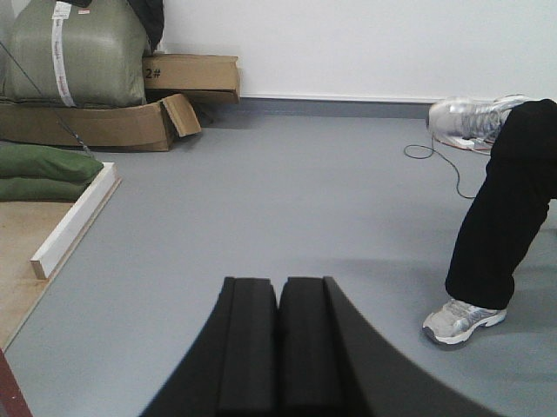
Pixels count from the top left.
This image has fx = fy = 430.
Is point (401, 115) or point (54, 327) the nearer one?
Point (54, 327) is in front.
Estimate depth: point (124, 148). Round it.
It's 2.2 m away.
nearer the camera? point (346, 73) or point (417, 177)
Pretty sure it's point (417, 177).
Report the depth value at point (526, 111). Round it.
1.0 m, roughly.
Say the depth of point (415, 234). Round it.
About 1.6 m from the camera.
How far apart are point (401, 115) and point (415, 234) in real space, point to point? Round it.
Somewhere around 1.2 m.
I want to know how far point (346, 73) is from point (417, 177). Round it.
Looks like 0.8 m.
